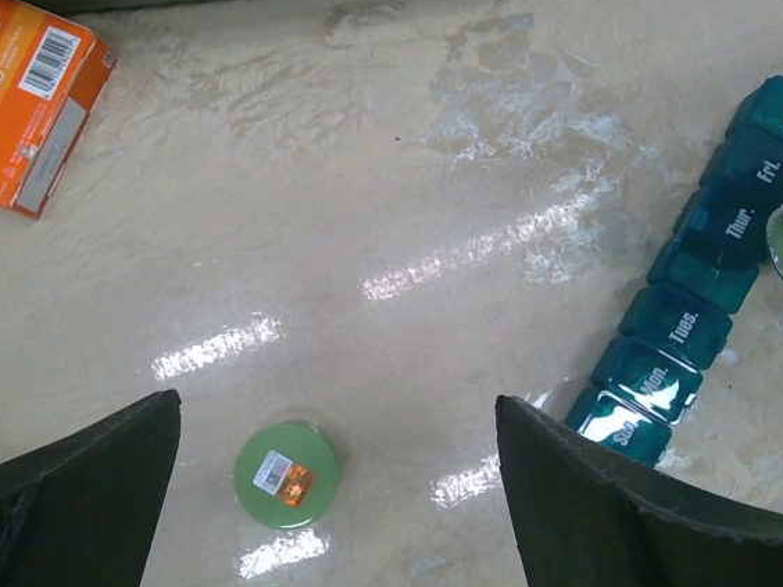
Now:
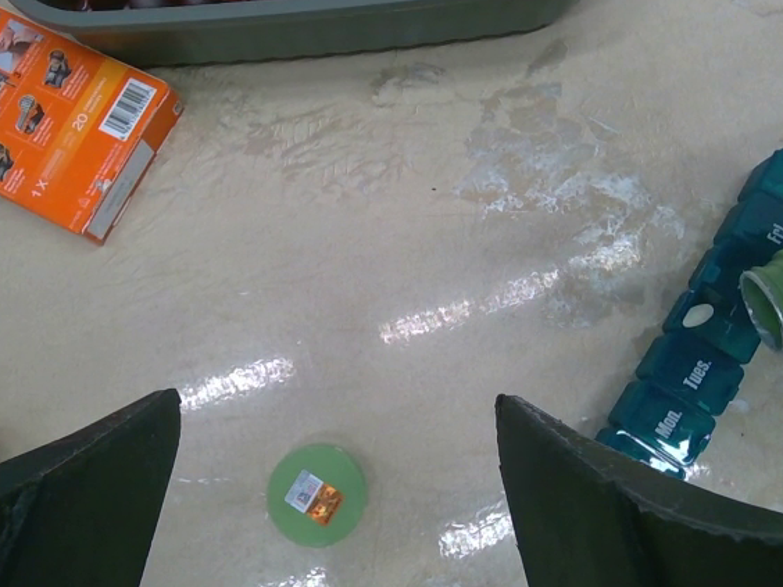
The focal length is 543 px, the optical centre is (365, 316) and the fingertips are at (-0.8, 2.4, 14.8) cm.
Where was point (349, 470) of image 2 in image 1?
[319, 447]
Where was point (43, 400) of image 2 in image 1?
out of view
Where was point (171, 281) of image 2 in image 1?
[117, 254]
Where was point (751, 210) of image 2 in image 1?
[740, 146]
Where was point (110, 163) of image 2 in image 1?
[35, 125]
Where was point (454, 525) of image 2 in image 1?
[434, 496]
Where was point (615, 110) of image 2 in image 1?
[593, 41]
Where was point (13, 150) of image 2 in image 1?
out of view
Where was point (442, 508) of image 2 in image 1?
[421, 480]
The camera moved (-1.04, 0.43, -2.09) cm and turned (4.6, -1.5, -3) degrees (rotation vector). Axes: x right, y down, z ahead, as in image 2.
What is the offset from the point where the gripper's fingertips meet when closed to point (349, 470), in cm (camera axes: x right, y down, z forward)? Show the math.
In image 1: (319, 447)
Lens distortion: small
With the camera's turn undone = (319, 447) rotated by (-4.6, 1.5, 3) degrees = (324, 492)
Parallax in x = 324 − 349 = -25 px
Pixels from centre = 324 − 365 = -41 px
Depth = (focal length × move right − pixels from centre × move ahead) ÷ parallax = (543 × (-1.04) − (-41) × (-2.09)) ÷ (-25) = (-564.72 − 85.69) ÷ (-25) = -650.41 ÷ (-25) = 26.0 cm
Right of the camera = (x − centre x) × depth ÷ focal length = (349 − 365) × 26.0 ÷ 543 = -0.8 cm
Down from the camera = (y − centre y) × depth ÷ focal length = (470 − 316) × 26.0 ÷ 543 = 7.4 cm
From the fingertips = (right, down, depth) − fingertips = (-0.8, 7.4, 26.0) − (-0.8, 2.4, 14.8) = (0.0, 5.0, 11.2) cm
Between the fingers? no
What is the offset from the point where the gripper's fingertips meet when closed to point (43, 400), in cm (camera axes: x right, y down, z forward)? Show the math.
In image 1: out of view, so can't triangulate
Depth ≈ 30.0 cm
Right of the camera ≈ -18.0 cm
Down from the camera ≈ 4.7 cm
From the fingertips = (right, down, depth) − fingertips = (-18.0, 4.7, 30.0) − (-0.8, 2.4, 14.8) = (-17.2, 2.3, 15.2) cm
Between the fingers? no
